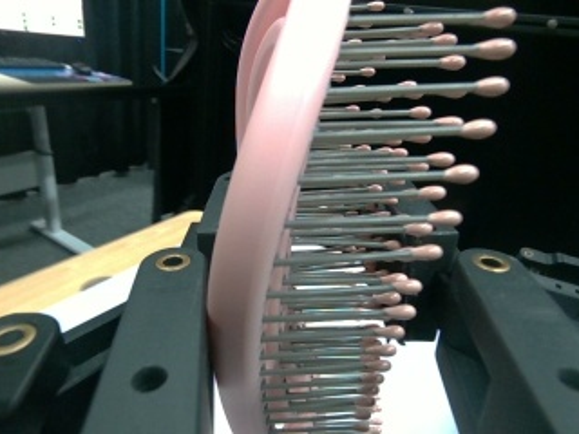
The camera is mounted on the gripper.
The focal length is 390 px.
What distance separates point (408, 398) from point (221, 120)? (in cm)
The distance is about 123.5 centimeters.

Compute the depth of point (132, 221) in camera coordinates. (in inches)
Approximately 75.2 inches.

